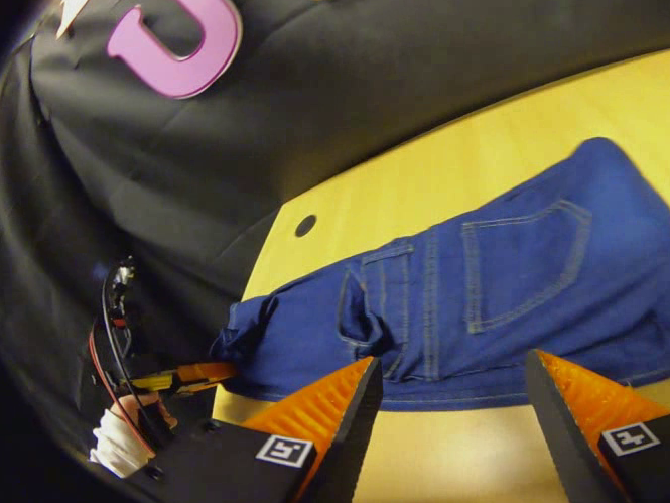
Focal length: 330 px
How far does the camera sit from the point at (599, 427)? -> It's about 0.060 m away.
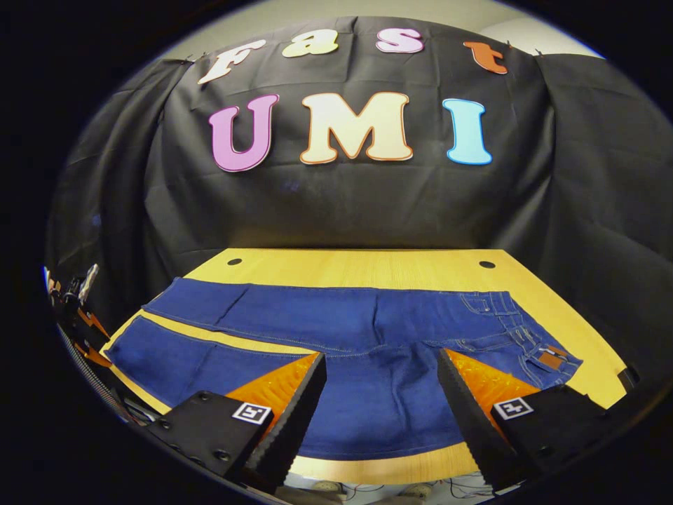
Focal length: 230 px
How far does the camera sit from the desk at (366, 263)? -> It's about 0.691 m away.
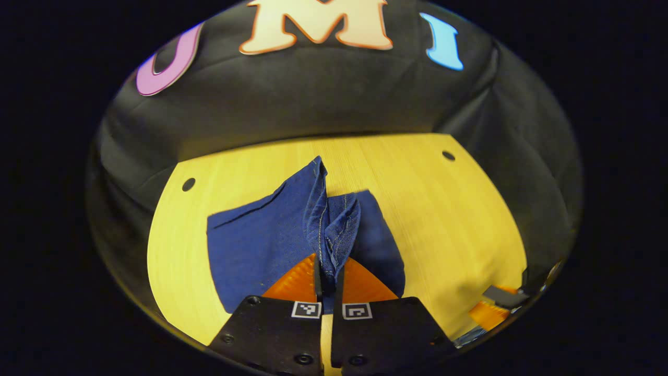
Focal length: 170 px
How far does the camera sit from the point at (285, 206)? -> It's about 0.277 m away.
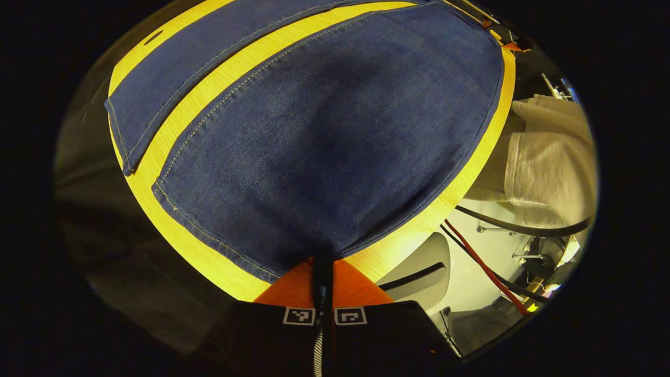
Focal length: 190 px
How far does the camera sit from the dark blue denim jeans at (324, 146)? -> It's about 0.132 m away.
